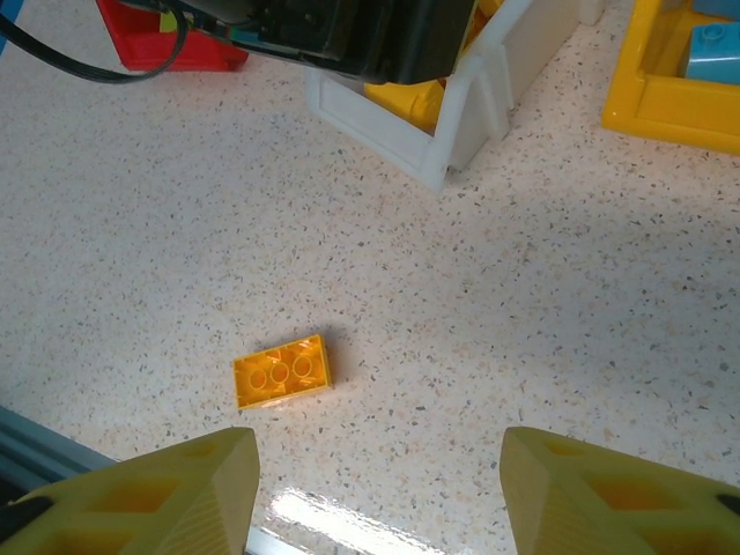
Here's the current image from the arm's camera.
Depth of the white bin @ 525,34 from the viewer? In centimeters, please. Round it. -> approximately 23 centimeters
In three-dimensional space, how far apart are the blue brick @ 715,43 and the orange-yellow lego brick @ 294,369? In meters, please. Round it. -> approximately 0.28 meters
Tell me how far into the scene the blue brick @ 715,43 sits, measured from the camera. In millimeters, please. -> approximately 216 millimeters
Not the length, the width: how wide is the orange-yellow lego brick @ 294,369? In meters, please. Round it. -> approximately 0.03 meters
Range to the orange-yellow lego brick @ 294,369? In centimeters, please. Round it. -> approximately 27 centimeters
